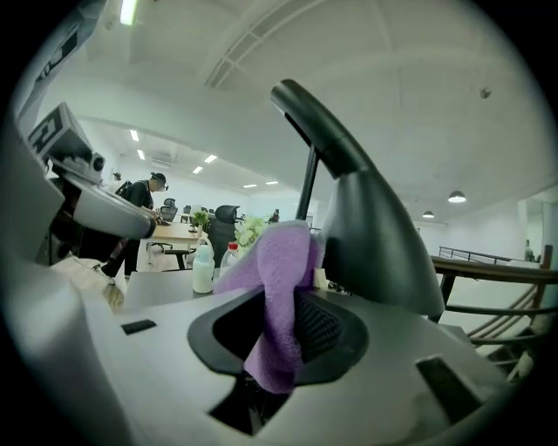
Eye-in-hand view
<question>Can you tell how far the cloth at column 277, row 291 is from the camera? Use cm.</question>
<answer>9.4cm</answer>
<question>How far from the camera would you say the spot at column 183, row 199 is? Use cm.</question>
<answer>545.8cm</answer>
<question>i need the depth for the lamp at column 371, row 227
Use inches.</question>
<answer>3.2in</answer>
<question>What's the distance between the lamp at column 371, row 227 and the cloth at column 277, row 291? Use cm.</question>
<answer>8.4cm</answer>
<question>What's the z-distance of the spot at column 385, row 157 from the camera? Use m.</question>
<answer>2.925m</answer>
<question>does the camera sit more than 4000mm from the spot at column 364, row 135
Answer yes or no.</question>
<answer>no</answer>
